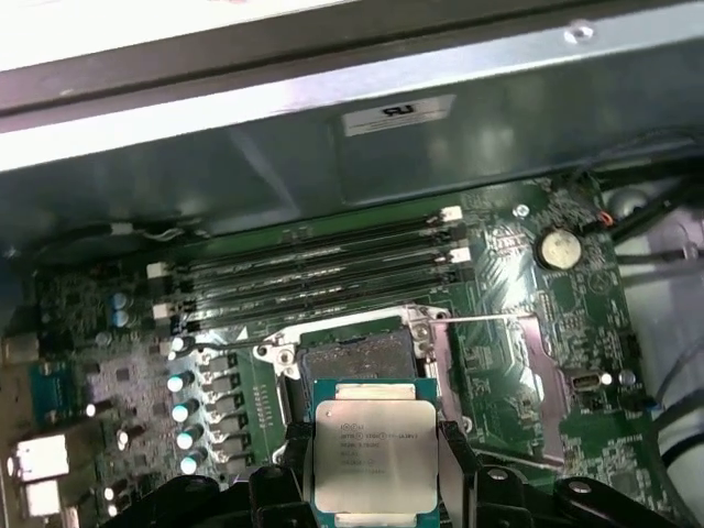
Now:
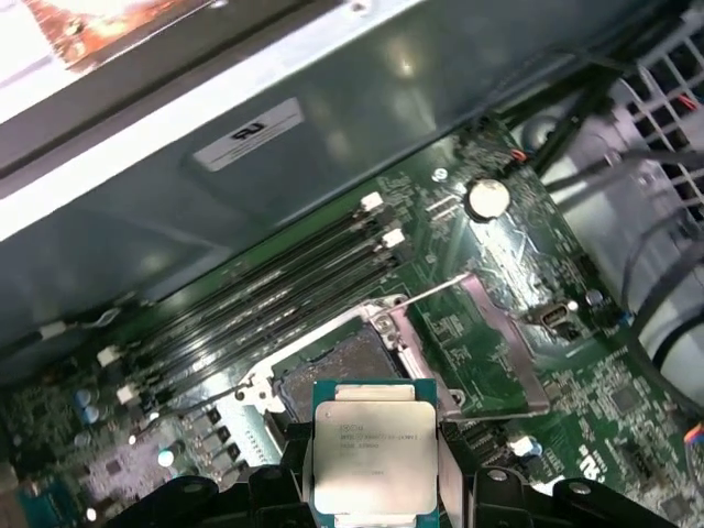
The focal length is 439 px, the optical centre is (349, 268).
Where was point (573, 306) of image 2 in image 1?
[607, 379]
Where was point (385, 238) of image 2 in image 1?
[453, 252]
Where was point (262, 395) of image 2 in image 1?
[283, 357]
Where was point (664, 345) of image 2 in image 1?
[678, 447]
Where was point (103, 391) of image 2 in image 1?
[138, 301]
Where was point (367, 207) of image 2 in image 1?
[446, 218]
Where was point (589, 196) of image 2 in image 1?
[653, 280]
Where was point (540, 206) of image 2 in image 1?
[606, 273]
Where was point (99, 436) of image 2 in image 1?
[119, 341]
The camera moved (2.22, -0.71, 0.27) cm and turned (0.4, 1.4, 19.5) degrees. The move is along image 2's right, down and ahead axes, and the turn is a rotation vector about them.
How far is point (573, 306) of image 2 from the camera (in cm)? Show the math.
Same point in image 1: (607, 379)
Lens distortion: small
Without the rotation = (607, 379) rotated by (-0.4, -1.4, -19.5) degrees = (616, 291)
Shift in x = 616 - 573 = 43 px
Pixels from centre = 616 - 349 = 267 px
Depth = (focal length * move right - pixels from centre * move ahead) / shift = (439 * 2.22 - 267 * 0.27) / 43 = (974.58 - 72.09) / 43 = 902.49 / 43 = 21.0 cm
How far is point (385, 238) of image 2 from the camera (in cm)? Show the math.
Same point in image 1: (453, 252)
Lens distortion: small
Without the rotation = (453, 252) rotated by (-0.4, -1.4, -19.5) degrees = (431, 223)
Shift in x = 431 - 385 = 46 px
Pixels from centre = 431 - 349 = 82 px
Depth = (focal length * move right - pixels from centre * move ahead) / shift = (439 * 2.22 - 82 * 0.27) / 46 = (974.58 - 22.14) / 46 = 952.44 / 46 = 20.7 cm
